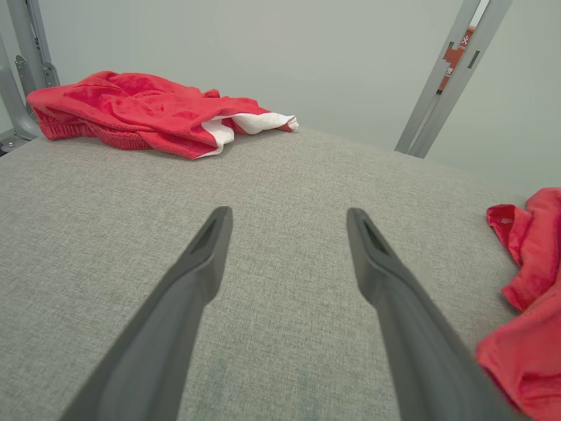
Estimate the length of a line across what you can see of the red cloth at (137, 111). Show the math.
Real size ~ 25.2 cm
Endpoints: (28, 97), (265, 129)
Size in the image = sqrt((265 - 28)**2 + (129 - 97)**2) = 239 px
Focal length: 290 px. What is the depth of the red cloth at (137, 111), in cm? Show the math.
Depth = focal length * real size / size in the image = 290 * 25.2 / 239 = 30.6 cm
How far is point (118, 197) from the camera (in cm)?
23.7
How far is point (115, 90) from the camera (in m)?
0.334
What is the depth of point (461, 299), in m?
0.212
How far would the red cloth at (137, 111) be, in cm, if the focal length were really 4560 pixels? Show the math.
Depth = focal length * real size / size in the image = 4560 * 25.2 / 239 = 480.8 cm
